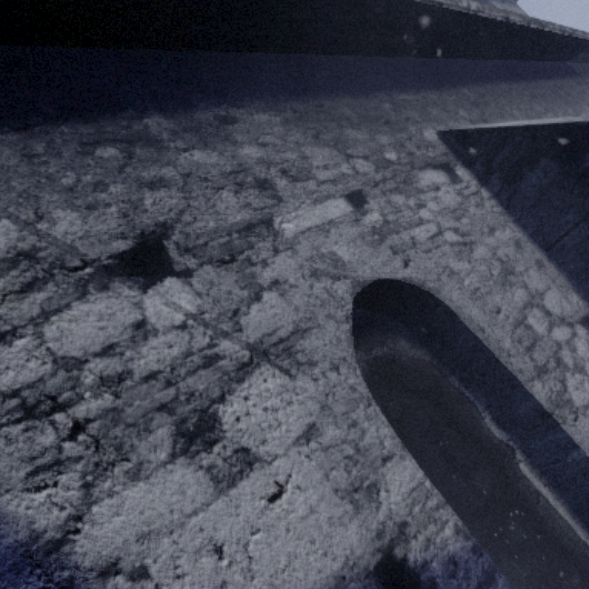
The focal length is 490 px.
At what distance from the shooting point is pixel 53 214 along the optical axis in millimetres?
2014

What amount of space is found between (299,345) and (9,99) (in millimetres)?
1597

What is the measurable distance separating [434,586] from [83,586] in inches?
44.6

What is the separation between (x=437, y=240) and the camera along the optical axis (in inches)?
117

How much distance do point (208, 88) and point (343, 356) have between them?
5.77 feet

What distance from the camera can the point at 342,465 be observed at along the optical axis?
6.10ft

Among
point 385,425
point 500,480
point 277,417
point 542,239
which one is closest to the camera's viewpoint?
point 277,417

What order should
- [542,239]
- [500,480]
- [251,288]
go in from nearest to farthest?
[251,288], [500,480], [542,239]

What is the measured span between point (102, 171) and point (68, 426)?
1.12m

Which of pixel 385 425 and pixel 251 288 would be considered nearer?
pixel 385 425

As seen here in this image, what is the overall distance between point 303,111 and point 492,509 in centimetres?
258

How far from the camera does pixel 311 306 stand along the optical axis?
2.25 metres

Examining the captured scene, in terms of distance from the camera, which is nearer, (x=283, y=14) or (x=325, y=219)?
(x=325, y=219)

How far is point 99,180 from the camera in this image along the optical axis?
2194mm

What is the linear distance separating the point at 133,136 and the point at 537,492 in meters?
2.78

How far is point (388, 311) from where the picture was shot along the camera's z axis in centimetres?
283

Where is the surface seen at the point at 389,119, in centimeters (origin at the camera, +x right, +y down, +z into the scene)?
(73, -132, 362)

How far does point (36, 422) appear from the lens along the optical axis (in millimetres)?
1578

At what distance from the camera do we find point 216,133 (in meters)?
2.69

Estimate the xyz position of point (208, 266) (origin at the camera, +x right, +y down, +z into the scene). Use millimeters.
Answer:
(-350, -117, 2156)

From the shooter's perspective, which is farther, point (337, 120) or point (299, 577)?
point (337, 120)

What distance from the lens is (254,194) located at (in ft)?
8.31

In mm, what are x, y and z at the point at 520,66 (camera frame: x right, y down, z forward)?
(2922, -2941, 5983)
